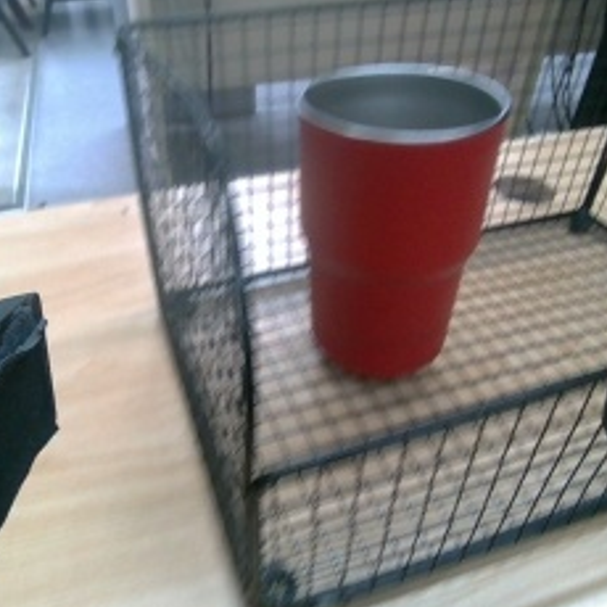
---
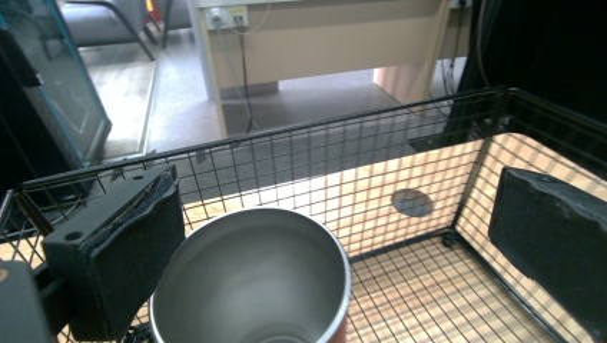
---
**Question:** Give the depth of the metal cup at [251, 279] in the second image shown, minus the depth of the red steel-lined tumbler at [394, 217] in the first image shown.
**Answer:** -1.8 inches.

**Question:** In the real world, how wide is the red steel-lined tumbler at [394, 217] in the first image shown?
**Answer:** 3.1 inches.

